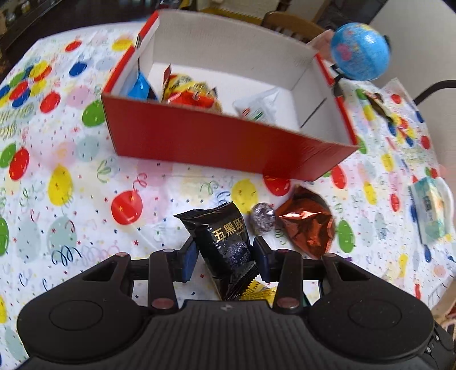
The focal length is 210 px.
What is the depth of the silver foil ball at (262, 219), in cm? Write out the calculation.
True size: about 3.6 cm
Endpoints: (260, 202), (264, 234)
Size in pixels = sqrt((264 - 260)^2 + (234 - 202)^2) = 32 px
Depth = focal length * true size / size in pixels = 210 * 3.6 / 32 = 23.6 cm
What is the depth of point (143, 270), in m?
0.092
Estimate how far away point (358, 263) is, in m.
0.279
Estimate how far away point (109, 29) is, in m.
0.334
